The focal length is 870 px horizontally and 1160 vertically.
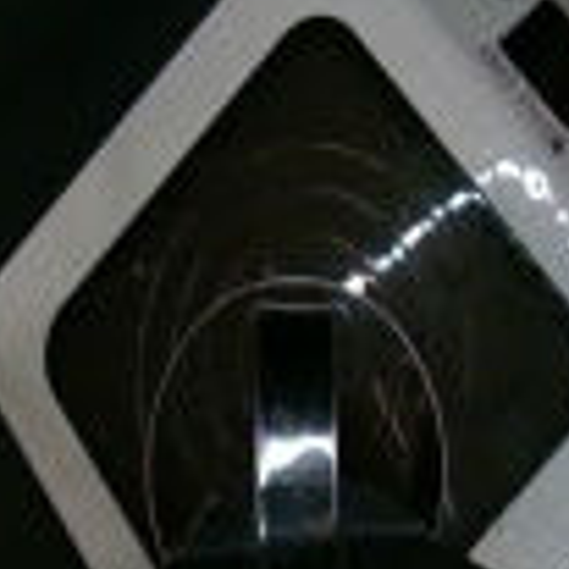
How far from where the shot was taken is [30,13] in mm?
299

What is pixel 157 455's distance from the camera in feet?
0.747

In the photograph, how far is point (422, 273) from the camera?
226 mm

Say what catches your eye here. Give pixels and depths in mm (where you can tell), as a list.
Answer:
- stove [113,234]: 241 mm
- cookie cutter [295,417]

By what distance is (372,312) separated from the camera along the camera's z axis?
227 mm

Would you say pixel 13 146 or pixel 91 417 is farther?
pixel 13 146

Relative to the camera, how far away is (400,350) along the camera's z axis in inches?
8.78

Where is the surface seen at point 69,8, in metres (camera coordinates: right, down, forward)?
(-0.072, -0.069, 0.295)

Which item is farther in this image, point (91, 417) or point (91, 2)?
point (91, 2)

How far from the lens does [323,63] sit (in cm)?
24.3

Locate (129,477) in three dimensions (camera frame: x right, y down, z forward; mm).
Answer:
(-41, 39, 227)

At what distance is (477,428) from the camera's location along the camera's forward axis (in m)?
0.214

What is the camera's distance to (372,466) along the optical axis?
0.714 feet

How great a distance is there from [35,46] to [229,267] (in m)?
0.106

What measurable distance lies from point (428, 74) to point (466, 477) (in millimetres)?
80

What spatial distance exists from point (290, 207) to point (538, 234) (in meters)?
0.064

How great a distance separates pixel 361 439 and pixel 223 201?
6.2 centimetres
